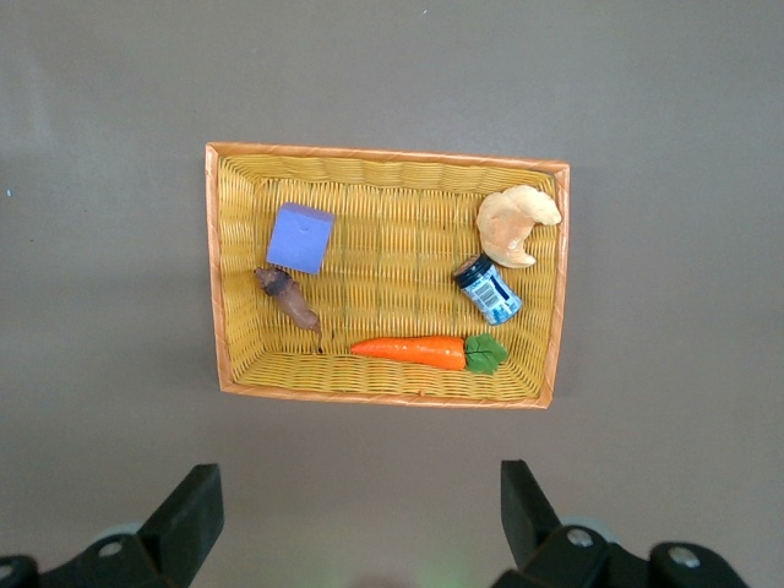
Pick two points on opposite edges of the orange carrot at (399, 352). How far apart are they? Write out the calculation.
Actual size ≈ 13.9 cm
Edge pixels: (353, 352), (464, 352)
Size in pixels = 464 − 353 = 111 px
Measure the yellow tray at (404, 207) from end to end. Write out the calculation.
Actual size ≈ 39.5 cm
Edge pixels: (211, 268), (564, 286)
Size in pixels = √((564 − 211)² + (286 − 268)²) = 353 px
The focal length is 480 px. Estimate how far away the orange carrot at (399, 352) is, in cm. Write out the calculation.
Distance from the camera = focal length × actual size ÷ size in pixels = 480 × 13.9 ÷ 111 = 60.1 cm
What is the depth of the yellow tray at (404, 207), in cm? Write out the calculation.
Distance from the camera = focal length × actual size ÷ size in pixels = 480 × 39.5 ÷ 353 = 53.7 cm
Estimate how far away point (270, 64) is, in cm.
54.9
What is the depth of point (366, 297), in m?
0.594
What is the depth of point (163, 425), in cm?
62.8
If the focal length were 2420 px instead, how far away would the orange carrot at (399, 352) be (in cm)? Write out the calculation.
Distance from the camera = focal length × actual size ÷ size in pixels = 2420 × 13.9 ÷ 111 = 303.0 cm
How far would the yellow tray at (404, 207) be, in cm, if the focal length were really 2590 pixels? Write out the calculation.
Distance from the camera = focal length × actual size ÷ size in pixels = 2590 × 39.5 ÷ 353 = 289.8 cm
